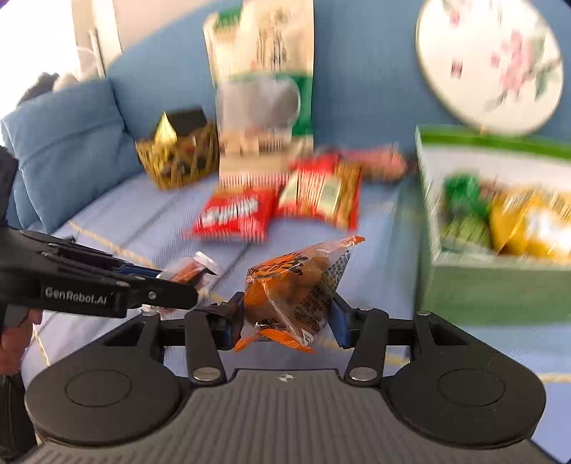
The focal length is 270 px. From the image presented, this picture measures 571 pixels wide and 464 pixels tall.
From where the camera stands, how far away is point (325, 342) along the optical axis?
16.2cm

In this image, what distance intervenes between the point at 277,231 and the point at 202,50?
0.384 metres

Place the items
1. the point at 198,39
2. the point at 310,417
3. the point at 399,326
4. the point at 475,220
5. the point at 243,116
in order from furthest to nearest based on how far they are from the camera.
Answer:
the point at 198,39
the point at 243,116
the point at 475,220
the point at 399,326
the point at 310,417

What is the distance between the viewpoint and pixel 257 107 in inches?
12.62

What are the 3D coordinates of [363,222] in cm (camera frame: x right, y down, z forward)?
(7.3, -1.2, 25.5)

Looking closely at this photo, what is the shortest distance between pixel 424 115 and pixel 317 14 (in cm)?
21.5

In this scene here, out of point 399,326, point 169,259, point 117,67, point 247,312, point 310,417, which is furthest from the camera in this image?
point 117,67

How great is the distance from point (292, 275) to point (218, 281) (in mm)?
122

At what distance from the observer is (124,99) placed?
0.510 metres

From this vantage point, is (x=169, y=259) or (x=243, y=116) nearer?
(x=169, y=259)

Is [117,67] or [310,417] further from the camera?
[117,67]

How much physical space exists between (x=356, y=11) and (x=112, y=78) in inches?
24.63

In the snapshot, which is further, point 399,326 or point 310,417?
point 399,326

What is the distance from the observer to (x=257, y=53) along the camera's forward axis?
29.4 centimetres

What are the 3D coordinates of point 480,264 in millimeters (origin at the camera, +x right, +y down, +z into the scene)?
(104, 16, 117)

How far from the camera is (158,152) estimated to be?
352 millimetres

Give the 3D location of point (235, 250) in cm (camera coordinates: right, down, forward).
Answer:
(-5.2, 1.5, 25.5)

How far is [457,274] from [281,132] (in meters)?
0.276

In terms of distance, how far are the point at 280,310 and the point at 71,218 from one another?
528 millimetres

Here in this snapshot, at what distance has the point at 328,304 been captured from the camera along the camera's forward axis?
0.124 metres

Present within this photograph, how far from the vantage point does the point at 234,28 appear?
11.96 inches

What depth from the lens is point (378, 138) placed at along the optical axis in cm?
33.0

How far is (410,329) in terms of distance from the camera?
0.266 ft
